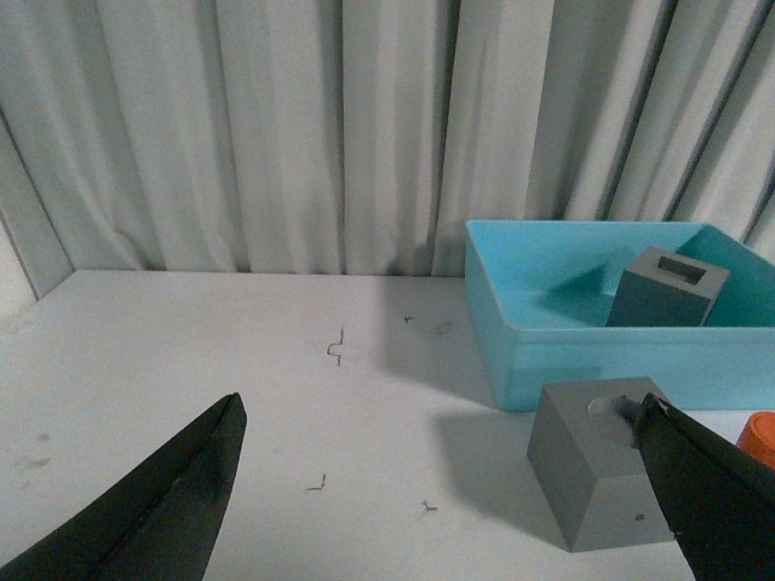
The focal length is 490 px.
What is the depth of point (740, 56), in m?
0.526
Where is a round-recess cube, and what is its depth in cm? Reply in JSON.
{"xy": [602, 476], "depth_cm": 29.9}
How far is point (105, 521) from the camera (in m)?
0.065
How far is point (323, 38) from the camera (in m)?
0.505
